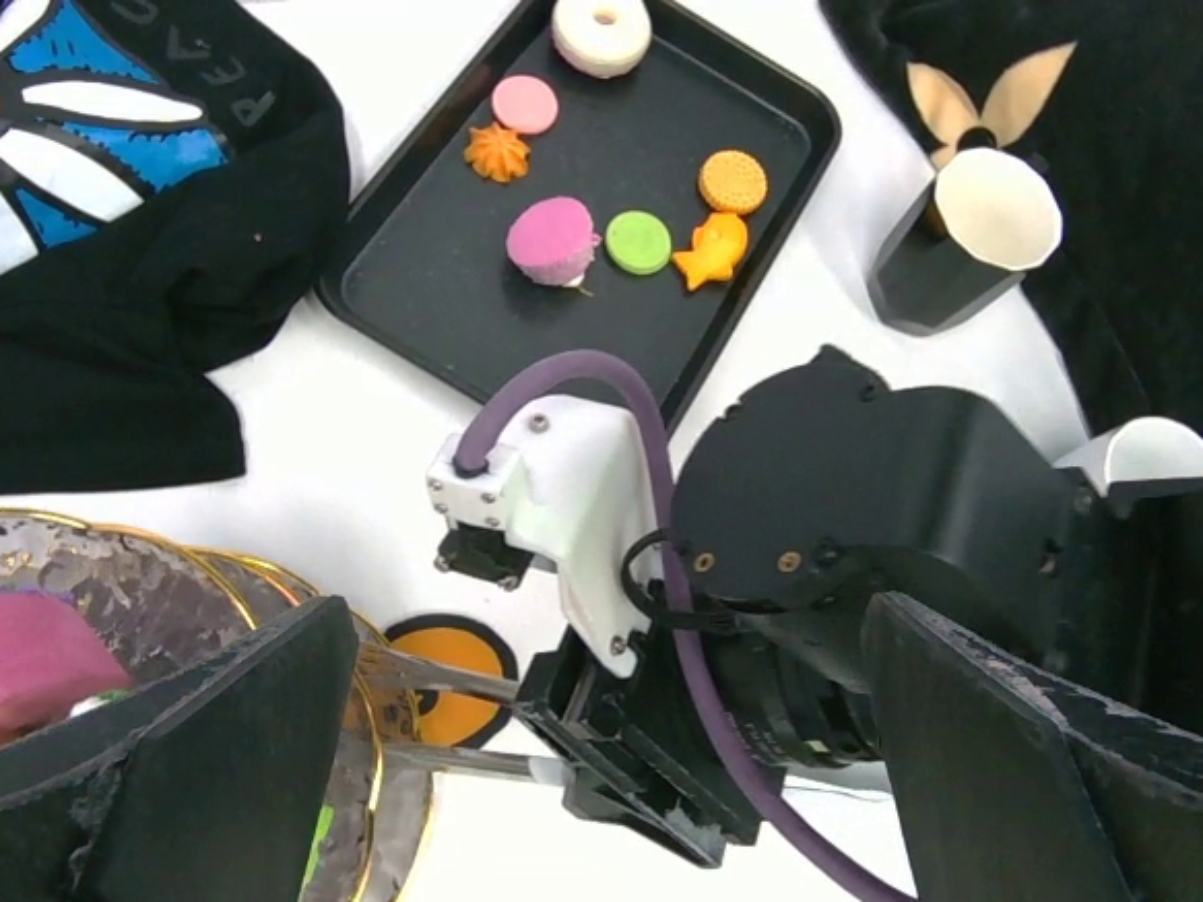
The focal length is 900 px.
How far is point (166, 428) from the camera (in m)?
0.484
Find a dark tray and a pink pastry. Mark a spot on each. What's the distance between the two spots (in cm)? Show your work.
Dark tray: pixel (426, 287), depth ≈ 55.8 cm
Pink pastry: pixel (551, 238), depth ≈ 54.9 cm
Offset in the image plane ≈ 8.4 cm
Depth offset = 55.8 - 54.9 = 0.9 cm
Total distance = √(offset in the image plane² + depth offset²) = √(8.4² + 0.9²) = 8.4 cm
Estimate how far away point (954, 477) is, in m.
0.157
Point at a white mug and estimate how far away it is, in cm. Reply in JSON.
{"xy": [1148, 453], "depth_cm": 54.7}
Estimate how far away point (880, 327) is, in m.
0.622
